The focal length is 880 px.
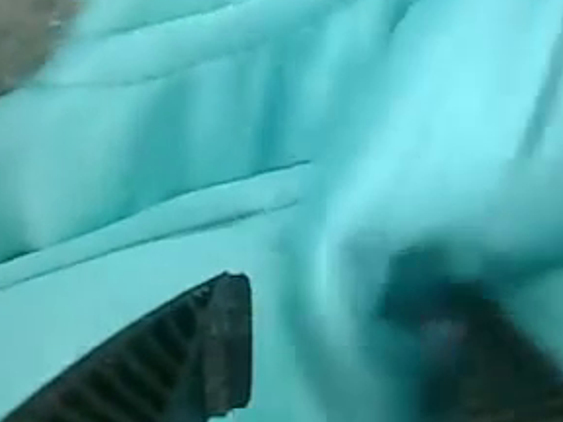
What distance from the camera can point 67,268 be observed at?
0.145m

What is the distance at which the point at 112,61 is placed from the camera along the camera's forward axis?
0.139 m

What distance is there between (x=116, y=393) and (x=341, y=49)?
2.52 inches

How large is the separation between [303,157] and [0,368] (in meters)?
0.061

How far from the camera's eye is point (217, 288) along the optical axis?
0.128 metres

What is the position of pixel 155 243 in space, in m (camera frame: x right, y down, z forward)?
(-0.020, 0.005, 0.144)

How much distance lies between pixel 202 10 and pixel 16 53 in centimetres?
3.6

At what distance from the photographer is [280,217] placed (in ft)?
0.464

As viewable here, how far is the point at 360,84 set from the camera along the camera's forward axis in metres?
0.137

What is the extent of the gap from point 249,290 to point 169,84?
0.036 meters

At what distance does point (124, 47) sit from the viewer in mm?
138

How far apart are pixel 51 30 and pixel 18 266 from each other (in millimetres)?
40

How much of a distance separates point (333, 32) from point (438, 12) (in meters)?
0.017

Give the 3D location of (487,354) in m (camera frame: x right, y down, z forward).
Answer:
(0.027, 0.018, 0.114)

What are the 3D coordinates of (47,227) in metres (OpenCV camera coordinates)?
(-0.038, 0.003, 0.145)

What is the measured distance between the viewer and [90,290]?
0.478 feet

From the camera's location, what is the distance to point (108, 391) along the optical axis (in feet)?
0.345

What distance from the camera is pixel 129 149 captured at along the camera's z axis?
0.142 meters
